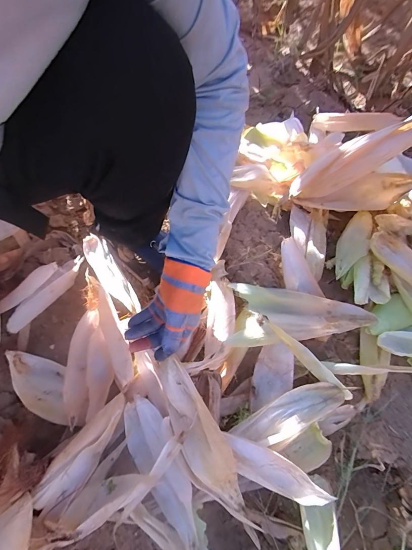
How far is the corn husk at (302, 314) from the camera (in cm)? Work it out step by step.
Edges: (240, 315), (376, 320)
True size ≈ 23.9 cm
Apparent size = √((376 - 240)² + (320 - 315)²) = 136 px
Focal length ≈ 280 px
Distance from the camera = focal length × true size / apparent size = 280 × 23.9 / 136 = 49.2 cm
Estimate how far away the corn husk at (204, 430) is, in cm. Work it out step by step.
Edges: (173, 356), (225, 503)
True size ≈ 23.6 cm
Apparent size = √((225 - 173)² + (503 - 356)²) = 156 px
Distance from the camera = focal length × true size / apparent size = 280 × 23.6 / 156 = 42.4 cm
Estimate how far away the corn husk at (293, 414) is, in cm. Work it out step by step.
Edges: (250, 440), (334, 386)
True size ≈ 16.1 cm
Apparent size = √((334 - 250)² + (440 - 386)²) = 100 px
Distance from the camera = focal length × true size / apparent size = 280 × 16.1 / 100 = 45.1 cm
